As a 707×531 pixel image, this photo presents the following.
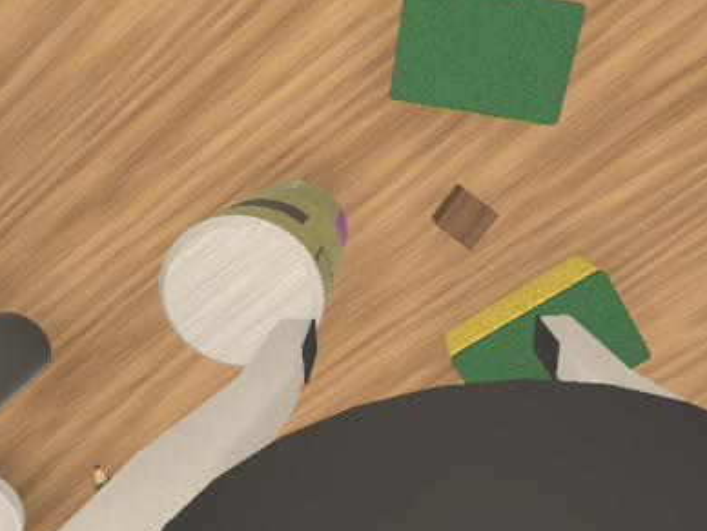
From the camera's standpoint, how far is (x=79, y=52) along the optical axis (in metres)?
0.27

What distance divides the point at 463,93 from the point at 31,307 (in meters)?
0.32

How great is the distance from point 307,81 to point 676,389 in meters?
0.34

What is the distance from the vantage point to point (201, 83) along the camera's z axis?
267 millimetres

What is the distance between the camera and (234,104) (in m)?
0.27

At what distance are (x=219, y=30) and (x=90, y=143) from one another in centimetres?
10.9

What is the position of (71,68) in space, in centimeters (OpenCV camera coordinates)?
(-16.8, -11.9, 27.1)

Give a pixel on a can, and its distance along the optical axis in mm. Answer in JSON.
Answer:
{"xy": [254, 269], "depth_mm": 171}

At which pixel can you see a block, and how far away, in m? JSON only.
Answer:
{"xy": [463, 218], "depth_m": 0.253}

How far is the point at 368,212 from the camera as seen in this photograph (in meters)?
0.28

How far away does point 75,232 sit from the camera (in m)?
0.30

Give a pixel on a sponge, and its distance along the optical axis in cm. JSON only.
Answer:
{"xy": [483, 50], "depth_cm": 22.6}

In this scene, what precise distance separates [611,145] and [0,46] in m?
0.38

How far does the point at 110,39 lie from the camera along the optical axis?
26.4 centimetres

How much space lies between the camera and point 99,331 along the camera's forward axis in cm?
32.6

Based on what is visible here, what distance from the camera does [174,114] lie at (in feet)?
0.90

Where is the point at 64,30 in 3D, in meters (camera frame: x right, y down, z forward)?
(-0.168, -0.139, 0.264)
